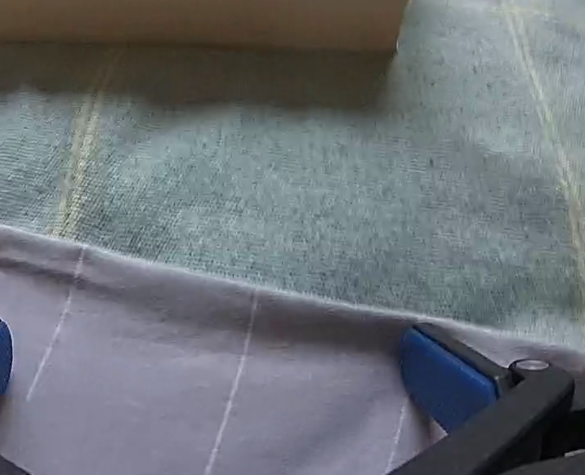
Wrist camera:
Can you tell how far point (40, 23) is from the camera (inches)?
8.2 in.

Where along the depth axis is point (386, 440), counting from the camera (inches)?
5.7 in.

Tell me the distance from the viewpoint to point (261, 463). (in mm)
140 mm.

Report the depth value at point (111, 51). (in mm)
209 mm.

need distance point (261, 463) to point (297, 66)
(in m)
0.132 m.

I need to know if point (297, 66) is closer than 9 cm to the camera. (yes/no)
No.

